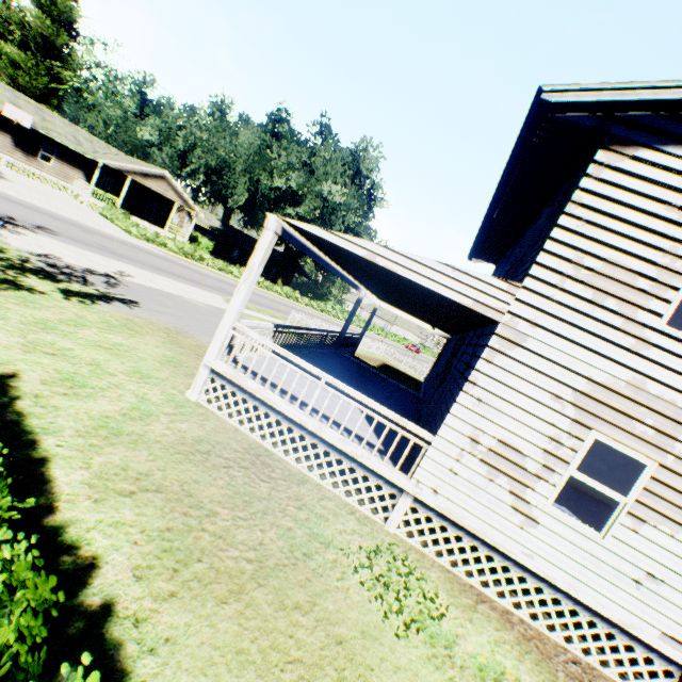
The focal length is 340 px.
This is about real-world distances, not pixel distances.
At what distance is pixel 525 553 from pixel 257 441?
542 cm

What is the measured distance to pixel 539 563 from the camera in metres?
5.89

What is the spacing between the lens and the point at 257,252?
286 inches

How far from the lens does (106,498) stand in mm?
4258

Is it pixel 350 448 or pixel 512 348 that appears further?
pixel 350 448

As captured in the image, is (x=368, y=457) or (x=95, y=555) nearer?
(x=95, y=555)

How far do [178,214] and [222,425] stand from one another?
6034cm

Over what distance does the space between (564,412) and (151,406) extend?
7522mm

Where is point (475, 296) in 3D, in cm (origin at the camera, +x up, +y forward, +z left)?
(80, 617, -244)

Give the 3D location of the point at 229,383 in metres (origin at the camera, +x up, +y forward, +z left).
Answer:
(-0.93, 7.55, 2.47)

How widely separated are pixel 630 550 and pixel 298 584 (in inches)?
212

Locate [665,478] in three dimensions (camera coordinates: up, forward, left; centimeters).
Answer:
(-220, 544, -518)

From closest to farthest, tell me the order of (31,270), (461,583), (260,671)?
(260,671) → (461,583) → (31,270)

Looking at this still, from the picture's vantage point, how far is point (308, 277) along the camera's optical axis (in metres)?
61.9

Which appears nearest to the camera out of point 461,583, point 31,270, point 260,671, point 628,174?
point 260,671

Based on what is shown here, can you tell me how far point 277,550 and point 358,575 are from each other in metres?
1.31

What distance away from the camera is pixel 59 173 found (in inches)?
1307

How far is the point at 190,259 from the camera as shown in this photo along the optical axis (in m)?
33.2

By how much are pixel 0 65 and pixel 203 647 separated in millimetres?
56798

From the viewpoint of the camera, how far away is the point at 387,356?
1383 inches

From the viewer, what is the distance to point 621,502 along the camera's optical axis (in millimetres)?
5625

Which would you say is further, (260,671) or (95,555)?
(95,555)

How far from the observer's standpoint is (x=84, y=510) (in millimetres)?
3969
